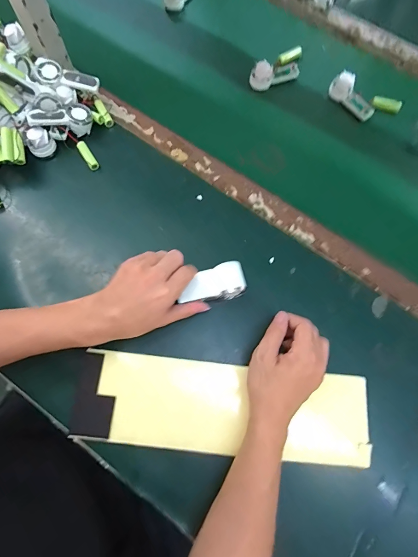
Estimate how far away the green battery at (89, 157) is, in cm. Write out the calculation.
Edge pixels: (78, 141), (97, 170)
Real span ~ 5.6 cm
Apparent span = sqrt((97 - 78)**2 + (170 - 141)**2) = 35 px
Focal length ~ 310 px
Distance = focal length * real span / apparent span = 310 * 5.6 / 35 = 49.6 cm
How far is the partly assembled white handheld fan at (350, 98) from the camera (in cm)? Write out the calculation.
Edge pixels: (332, 80), (374, 112)
Real span ~ 9.6 cm
Apparent span = sqrt((374 - 332)**2 + (112 - 80)**2) = 53 px
Distance = focal length * real span / apparent span = 310 * 9.6 / 53 = 56.2 cm
